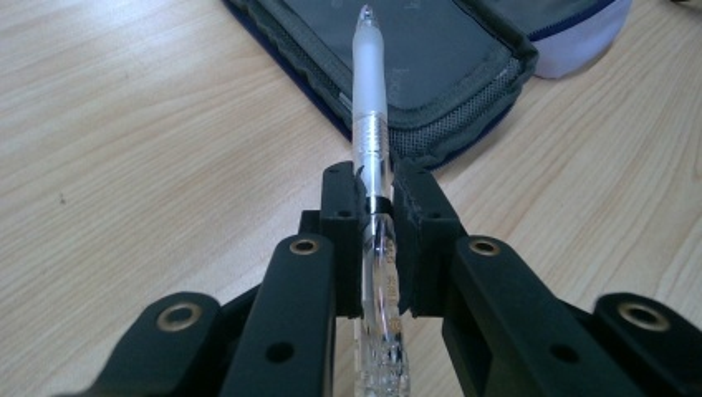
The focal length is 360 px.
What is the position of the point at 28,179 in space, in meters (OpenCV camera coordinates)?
(-0.153, -0.009, 0.169)

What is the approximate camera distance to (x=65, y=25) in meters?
0.216

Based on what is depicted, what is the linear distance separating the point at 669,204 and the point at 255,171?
8.75 inches

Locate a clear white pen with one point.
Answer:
(370, 123)

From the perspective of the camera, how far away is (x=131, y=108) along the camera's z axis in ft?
0.633

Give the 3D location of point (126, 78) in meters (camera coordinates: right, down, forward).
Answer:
(-0.127, -0.068, 0.202)

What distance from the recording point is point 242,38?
8.79 inches

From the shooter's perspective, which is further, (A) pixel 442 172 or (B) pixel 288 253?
(A) pixel 442 172

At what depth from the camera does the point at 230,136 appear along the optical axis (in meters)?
0.190

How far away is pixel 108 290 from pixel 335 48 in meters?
0.159

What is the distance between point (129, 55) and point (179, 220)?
0.379ft

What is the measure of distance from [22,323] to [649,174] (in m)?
0.312

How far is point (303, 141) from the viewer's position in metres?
0.192

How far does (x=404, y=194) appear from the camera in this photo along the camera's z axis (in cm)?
9.5

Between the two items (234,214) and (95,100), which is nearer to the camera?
(234,214)

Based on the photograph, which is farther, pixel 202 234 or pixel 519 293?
pixel 202 234

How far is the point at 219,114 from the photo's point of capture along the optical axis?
19.6 centimetres

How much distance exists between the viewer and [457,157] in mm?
195
